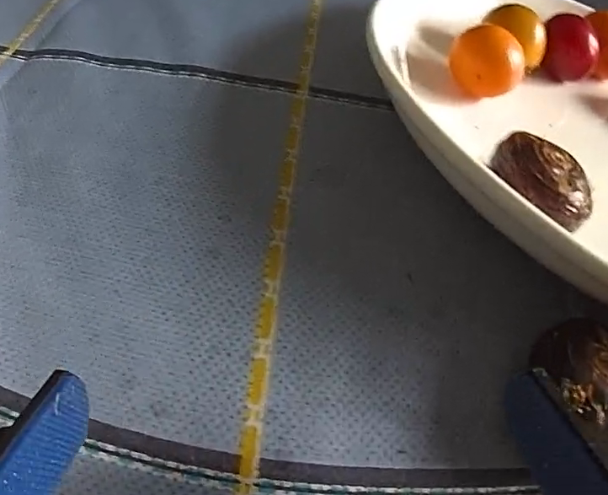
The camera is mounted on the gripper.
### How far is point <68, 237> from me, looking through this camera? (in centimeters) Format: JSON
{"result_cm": 16.2}

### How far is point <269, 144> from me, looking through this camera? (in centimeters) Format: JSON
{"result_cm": 20.2}

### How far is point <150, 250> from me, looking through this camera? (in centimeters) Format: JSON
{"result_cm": 16.3}

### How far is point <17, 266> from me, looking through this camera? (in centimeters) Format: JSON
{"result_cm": 15.1}

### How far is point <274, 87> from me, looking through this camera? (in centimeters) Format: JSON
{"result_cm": 22.7}

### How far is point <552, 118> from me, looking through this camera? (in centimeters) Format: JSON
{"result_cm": 22.9}

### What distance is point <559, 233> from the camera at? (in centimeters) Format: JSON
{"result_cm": 13.2}

